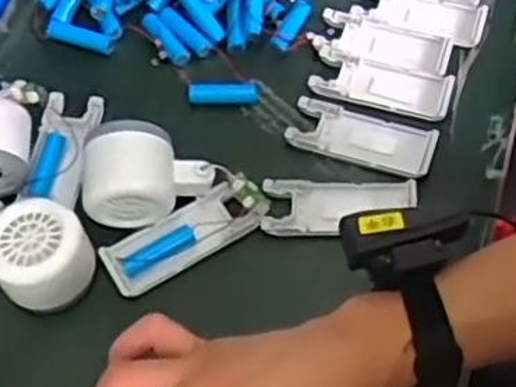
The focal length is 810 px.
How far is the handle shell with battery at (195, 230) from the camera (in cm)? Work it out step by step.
Edges: (110, 278), (261, 194)
Actual size ≈ 11.3 cm
Size in the image = √((261 - 110)² + (278 - 194)²) = 173 px
Distance = focal length · actual size / size in the image = 810 · 11.3 / 173 = 52.9 cm
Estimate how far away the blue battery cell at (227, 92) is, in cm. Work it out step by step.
Edges: (186, 94), (259, 94)
Actual size ≈ 5.4 cm
Size in the image = 259 - 186 = 73 px
Distance = focal length · actual size / size in the image = 810 · 5.4 / 73 = 59.9 cm
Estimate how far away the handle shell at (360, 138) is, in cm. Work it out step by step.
Edges: (287, 127), (431, 164)
Actual size ≈ 10.6 cm
Size in the image = √((431 - 287)² + (164 - 127)²) = 149 px
Distance = focal length · actual size / size in the image = 810 · 10.6 / 149 = 57.6 cm
